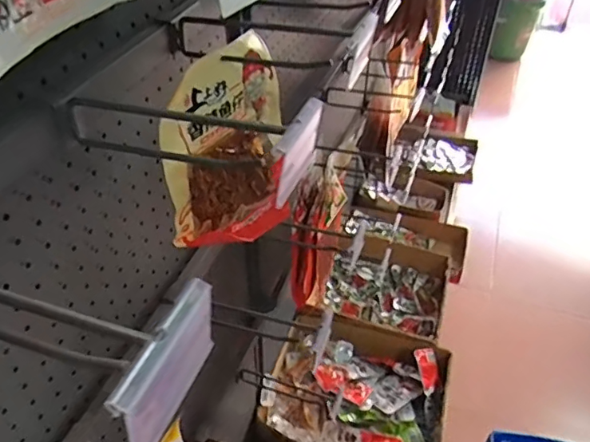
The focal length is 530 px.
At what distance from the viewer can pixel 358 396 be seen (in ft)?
4.234

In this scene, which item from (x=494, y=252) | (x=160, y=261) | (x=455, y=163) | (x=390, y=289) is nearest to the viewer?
(x=160, y=261)

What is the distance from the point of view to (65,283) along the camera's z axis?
0.476 meters

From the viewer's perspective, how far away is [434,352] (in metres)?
1.338

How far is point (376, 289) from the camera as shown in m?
1.594

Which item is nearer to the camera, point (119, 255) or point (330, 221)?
point (119, 255)

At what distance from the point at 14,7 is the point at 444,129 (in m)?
2.067

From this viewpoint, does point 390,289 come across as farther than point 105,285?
Yes

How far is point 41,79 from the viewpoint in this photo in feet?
1.293

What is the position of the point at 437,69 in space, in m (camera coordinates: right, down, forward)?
(0.528, -0.563, 2.007)

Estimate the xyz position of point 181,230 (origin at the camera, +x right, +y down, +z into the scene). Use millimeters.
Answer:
(-123, 10, 573)

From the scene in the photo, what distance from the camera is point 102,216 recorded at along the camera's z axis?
0.512 meters

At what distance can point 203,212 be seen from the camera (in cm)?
58.5

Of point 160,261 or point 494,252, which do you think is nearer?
point 160,261

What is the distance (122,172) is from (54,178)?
9.6cm

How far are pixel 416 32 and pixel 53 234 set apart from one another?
2.944ft

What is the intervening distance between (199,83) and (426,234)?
1.390m

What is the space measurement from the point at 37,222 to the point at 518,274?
1.810 m

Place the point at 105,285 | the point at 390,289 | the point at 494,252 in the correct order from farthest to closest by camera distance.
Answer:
the point at 494,252 > the point at 390,289 > the point at 105,285

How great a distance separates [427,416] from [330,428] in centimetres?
23.7

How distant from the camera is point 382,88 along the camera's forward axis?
1.235 metres

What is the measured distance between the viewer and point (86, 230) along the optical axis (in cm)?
49.2

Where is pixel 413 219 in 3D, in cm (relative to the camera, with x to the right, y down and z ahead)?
(38.5, -0.4, 176.4)
